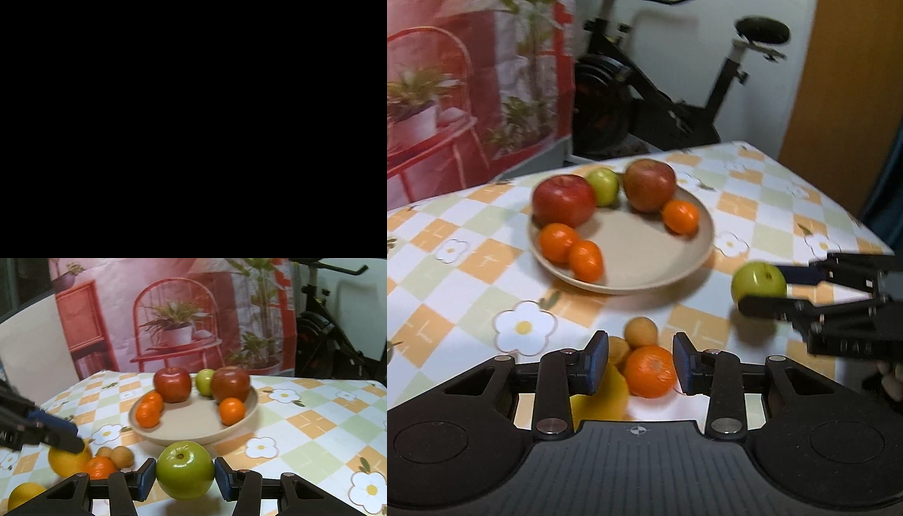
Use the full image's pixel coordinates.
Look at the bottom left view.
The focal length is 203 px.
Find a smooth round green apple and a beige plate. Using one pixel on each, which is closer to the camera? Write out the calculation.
Smooth round green apple: at (185, 473), depth ~ 12.7 cm
Beige plate: at (194, 421), depth ~ 28.9 cm
Depths: 12.7 < 28.9
Closer to the camera: smooth round green apple
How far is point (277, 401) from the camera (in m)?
0.30
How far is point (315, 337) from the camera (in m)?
0.94
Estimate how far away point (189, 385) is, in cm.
32.7
